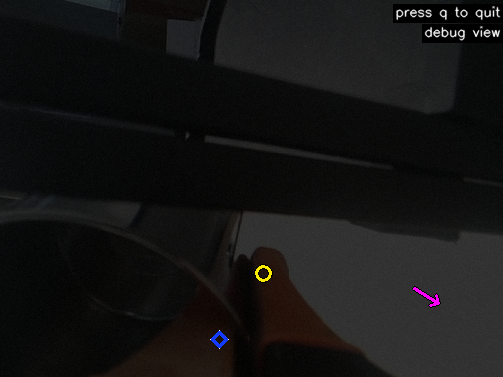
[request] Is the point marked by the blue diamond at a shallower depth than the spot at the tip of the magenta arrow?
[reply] yep
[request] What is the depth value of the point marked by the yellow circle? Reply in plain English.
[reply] The point marked by the yellow circle appears at a camera distance of 9.9 centimetres.
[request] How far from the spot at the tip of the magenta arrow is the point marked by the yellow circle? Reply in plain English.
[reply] A straight line from the point marked by the yellow circle to the spot at the tip of the magenta arrow would be 23.3 centimetres long.
